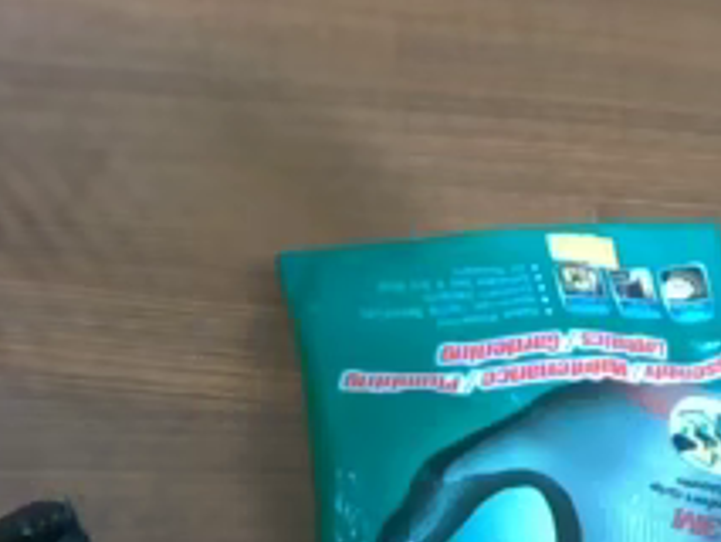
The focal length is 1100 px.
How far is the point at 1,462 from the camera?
0.980 feet

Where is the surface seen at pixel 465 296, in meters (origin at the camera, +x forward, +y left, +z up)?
(0.320, -0.031, -0.007)

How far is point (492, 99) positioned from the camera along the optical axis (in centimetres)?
42.3

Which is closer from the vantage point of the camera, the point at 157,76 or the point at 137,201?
the point at 137,201

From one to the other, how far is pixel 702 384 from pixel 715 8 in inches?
10.04

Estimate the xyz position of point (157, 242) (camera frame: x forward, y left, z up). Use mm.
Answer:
(358, 59, 10)

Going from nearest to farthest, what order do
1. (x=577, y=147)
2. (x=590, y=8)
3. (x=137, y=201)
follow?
(x=137, y=201)
(x=577, y=147)
(x=590, y=8)

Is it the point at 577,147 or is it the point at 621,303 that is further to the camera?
the point at 577,147

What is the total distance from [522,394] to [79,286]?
0.134 m

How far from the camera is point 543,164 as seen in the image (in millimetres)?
396

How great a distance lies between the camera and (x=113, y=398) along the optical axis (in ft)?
1.030

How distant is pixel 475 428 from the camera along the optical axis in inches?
11.26

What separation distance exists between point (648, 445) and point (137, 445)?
0.426ft

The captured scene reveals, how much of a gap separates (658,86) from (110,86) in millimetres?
209

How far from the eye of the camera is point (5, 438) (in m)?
0.304

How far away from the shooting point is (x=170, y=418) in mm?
310

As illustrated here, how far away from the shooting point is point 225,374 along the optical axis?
32.1cm

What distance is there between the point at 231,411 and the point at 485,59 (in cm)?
19.9

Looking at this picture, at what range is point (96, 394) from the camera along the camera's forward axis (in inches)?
12.39

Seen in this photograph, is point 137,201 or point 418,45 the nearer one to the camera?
point 137,201

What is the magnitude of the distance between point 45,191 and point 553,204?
0.530 ft

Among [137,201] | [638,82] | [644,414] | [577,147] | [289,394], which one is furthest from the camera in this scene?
[638,82]

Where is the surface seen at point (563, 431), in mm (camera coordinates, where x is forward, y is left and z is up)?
(286, -53, -42)
